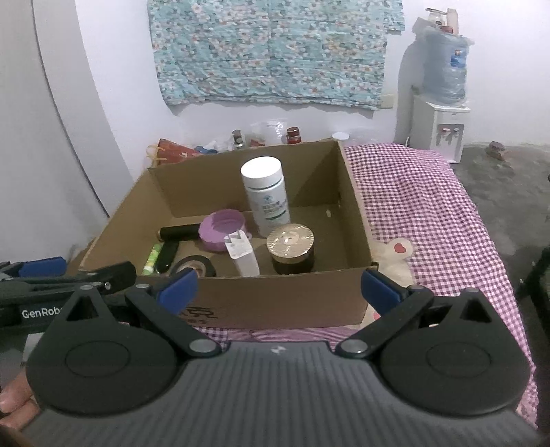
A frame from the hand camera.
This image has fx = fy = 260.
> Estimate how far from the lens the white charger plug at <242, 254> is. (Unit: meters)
0.309 m.
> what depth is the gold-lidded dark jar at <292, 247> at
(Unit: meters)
0.306 m.
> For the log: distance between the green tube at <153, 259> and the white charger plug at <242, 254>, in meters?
0.156 m.
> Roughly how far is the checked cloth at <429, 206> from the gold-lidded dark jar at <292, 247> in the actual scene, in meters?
0.262 m.
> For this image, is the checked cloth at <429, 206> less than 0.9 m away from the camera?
Yes.
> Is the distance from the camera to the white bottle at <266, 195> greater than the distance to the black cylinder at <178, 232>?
No.
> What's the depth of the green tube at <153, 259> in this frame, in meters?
0.353 m.
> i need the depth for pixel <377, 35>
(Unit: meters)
1.065 m.
